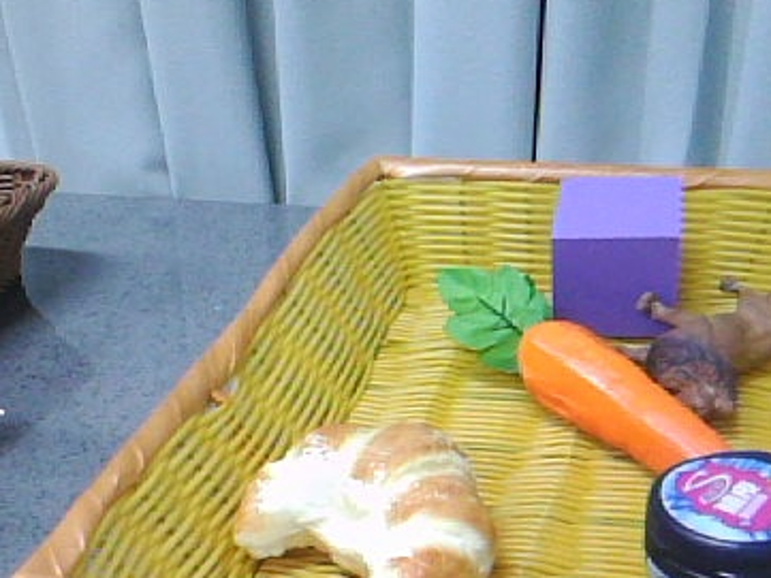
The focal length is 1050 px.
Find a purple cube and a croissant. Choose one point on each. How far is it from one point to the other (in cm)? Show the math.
Purple cube: at (618, 222), depth ≈ 51.1 cm
Croissant: at (385, 500), depth ≈ 36.9 cm
Difference across the image ≈ 17.4 cm
Depth difference = 51.1 − 36.9 = 14.2 cm
Distance = √(difference across the image² + depth difference²) = √(17.4² + 14.2²) = 22.5 cm
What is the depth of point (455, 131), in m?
0.735
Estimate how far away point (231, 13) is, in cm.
73.2
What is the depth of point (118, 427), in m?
0.521
